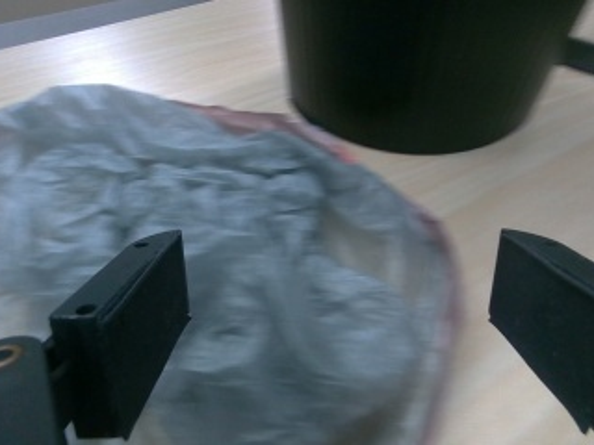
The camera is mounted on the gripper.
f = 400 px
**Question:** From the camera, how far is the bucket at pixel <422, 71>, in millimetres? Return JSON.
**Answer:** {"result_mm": 225}

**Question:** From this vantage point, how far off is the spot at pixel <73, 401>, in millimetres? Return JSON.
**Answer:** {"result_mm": 65}

